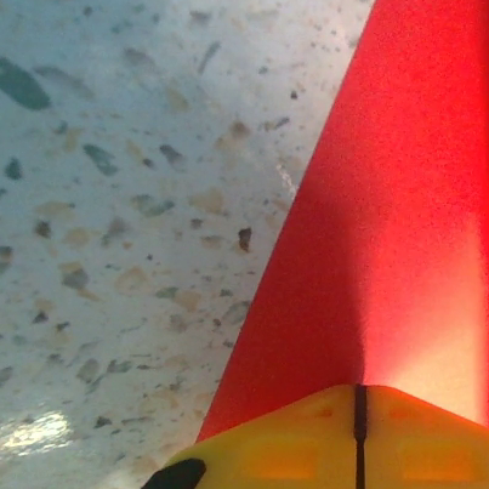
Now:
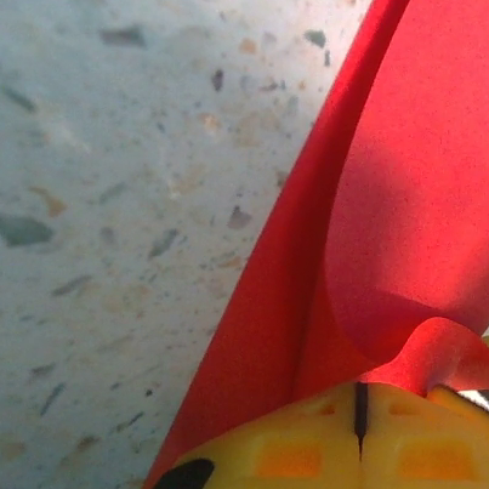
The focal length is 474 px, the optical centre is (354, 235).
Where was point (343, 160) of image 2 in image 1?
moved
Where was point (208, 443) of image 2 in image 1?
on the gripper
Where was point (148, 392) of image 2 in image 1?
[293, 95]
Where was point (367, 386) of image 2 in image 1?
on the gripper
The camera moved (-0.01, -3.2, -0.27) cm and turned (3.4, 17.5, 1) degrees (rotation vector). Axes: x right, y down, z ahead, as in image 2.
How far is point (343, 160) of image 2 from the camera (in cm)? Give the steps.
In image 1: it moved, so can't triangulate
Depth ~ 6.3 cm
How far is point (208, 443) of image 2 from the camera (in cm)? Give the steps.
In image 1: it moves with the camera, so can't triangulate
Depth ~ 6.8 cm
